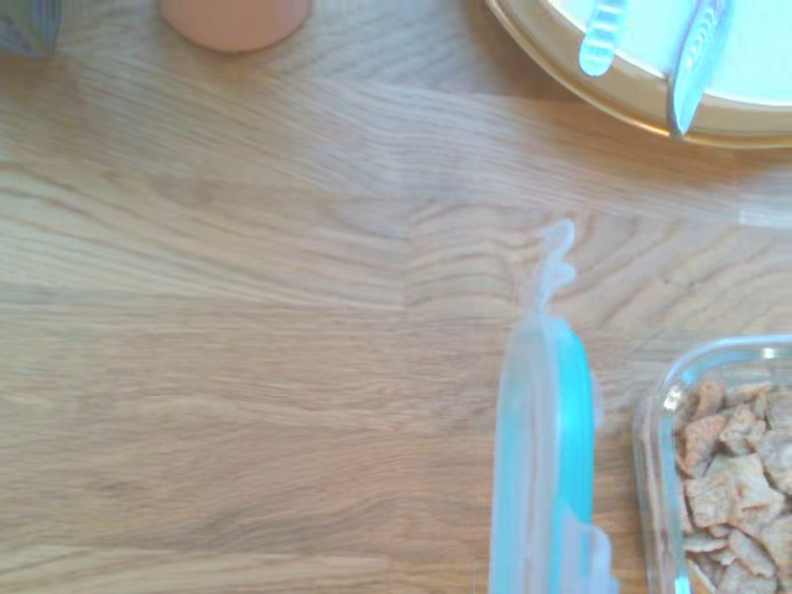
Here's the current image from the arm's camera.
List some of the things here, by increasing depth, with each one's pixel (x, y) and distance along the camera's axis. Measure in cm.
- silver knife: [703, 47]; 29.3 cm
- silver knife: [605, 26]; 29.7 cm
- white plate: [748, 102]; 30.0 cm
- glass container of cereal: [713, 444]; 30.1 cm

